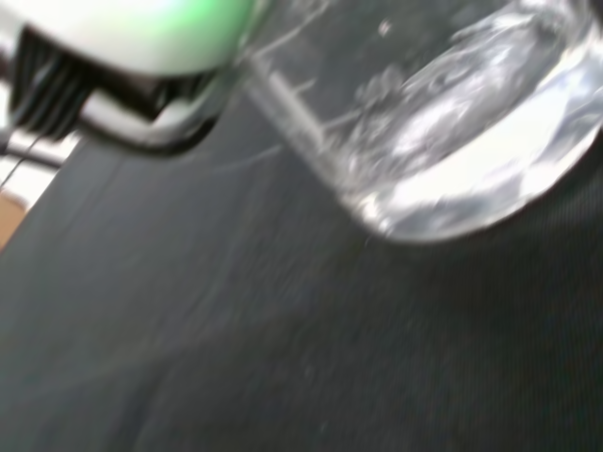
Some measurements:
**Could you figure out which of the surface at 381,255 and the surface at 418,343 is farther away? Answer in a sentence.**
The farther one is the surface at 381,255.

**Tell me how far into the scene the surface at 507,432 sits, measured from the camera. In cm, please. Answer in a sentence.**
The depth is 9.4 centimeters.

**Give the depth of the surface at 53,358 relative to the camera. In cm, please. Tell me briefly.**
27.7 centimeters, roughly.

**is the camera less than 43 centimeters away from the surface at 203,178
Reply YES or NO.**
YES

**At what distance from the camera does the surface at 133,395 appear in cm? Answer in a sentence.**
It's roughly 19.5 centimeters from the lens.

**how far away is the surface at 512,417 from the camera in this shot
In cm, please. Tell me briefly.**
Approximately 9.5 centimeters.

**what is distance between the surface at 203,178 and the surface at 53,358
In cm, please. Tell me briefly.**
Approximately 11.1 centimeters.

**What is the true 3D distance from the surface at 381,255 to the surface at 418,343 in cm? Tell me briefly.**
~3.2 centimeters

